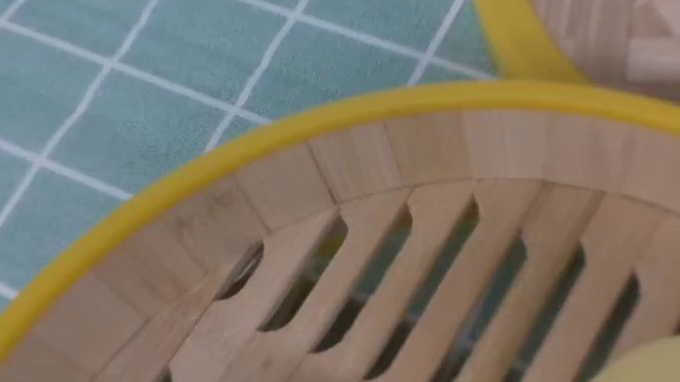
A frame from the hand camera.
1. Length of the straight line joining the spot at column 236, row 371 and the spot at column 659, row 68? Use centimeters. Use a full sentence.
Taking depth into account, the spot at column 236, row 371 and the spot at column 659, row 68 are 14.8 centimeters apart.
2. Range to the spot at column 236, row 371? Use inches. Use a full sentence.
In this image, the depth of the spot at column 236, row 371 is roughly 9.1 inches.
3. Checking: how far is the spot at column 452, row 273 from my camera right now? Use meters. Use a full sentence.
The camera is separated from the spot at column 452, row 273 by 0.228 meters.
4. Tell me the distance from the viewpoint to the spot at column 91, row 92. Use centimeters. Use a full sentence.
Seen from the camera, the spot at column 91, row 92 lies at a depth of 35.6 centimeters.
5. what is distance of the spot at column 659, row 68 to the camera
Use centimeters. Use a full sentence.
The spot at column 659, row 68 has a depth from the camera of 25.6 centimeters.
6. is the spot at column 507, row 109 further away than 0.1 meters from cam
Yes.
